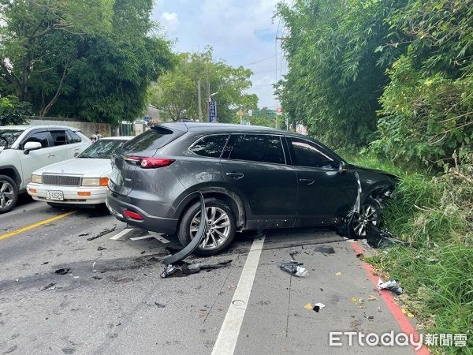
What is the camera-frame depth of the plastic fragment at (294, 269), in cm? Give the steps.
Edges: (278, 264), (308, 272)
Real span across the line of sight: about 37.4 cm
Apparent span = sqrt((308 - 278)^2 + (272 - 264)^2) = 31 px
Focal length: about 350 px
Distance from the camera = focal length * real span / apparent span = 350 * 37.4 / 31 = 422.3 cm
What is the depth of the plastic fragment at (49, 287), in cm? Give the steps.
Edges: (41, 290), (55, 283)
Real span across the line of sight: about 17.0 cm
Apparent span = sqrt((55 - 41)^2 + (290 - 283)^2) = 16 px
Distance from the camera = focal length * real span / apparent span = 350 * 17.0 / 16 = 371.9 cm
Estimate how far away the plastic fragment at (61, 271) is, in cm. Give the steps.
Edges: (54, 272), (69, 270)
Real span across the line of sight: about 17.8 cm
Apparent span = sqrt((69 - 54)^2 + (272 - 270)^2) = 15 px
Distance from the camera = focal length * real span / apparent span = 350 * 17.8 / 15 = 415.3 cm
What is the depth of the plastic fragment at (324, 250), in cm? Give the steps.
Edges: (314, 250), (335, 251)
Real span across the line of sight: about 29.6 cm
Apparent span = sqrt((335 - 314)^2 + (251 - 250)^2) = 21 px
Distance from the camera = focal length * real span / apparent span = 350 * 29.6 / 21 = 493.3 cm
